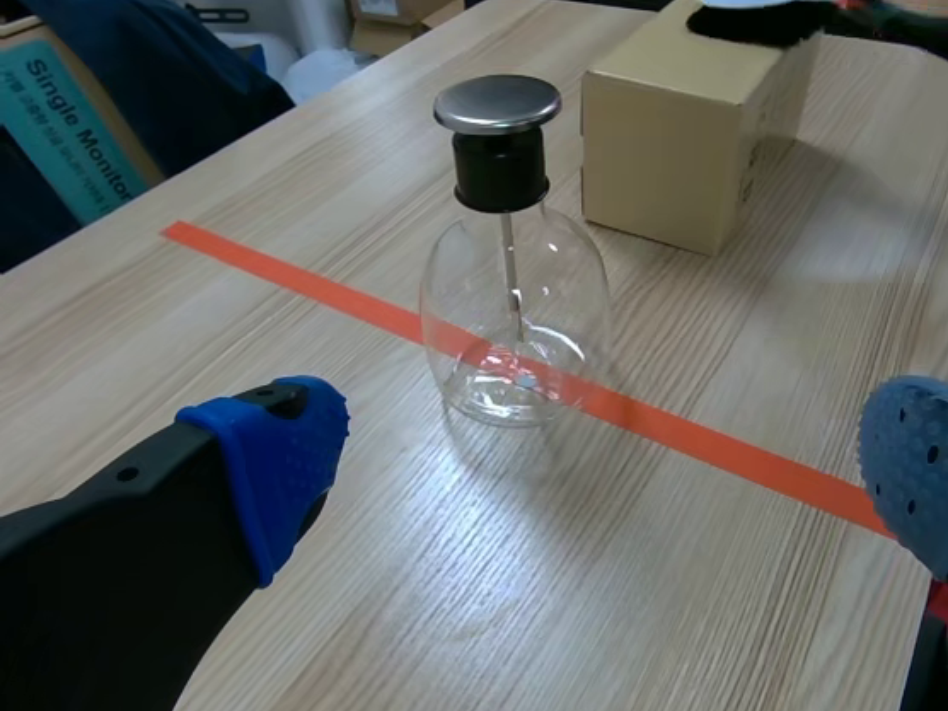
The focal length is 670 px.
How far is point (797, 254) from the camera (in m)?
0.42
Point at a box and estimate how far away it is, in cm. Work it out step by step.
Position in the image: (691, 116)
Endpoints: (634, 233), (718, 39)
Apparent size = sqrt((718 - 634)**2 + (233 - 39)**2) = 211 px
True size ~ 12.5 cm
Depth = focal length * true size / apparent size = 670 * 12.5 / 211 = 39.7 cm
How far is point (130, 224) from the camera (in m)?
0.50
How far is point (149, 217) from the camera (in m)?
0.51
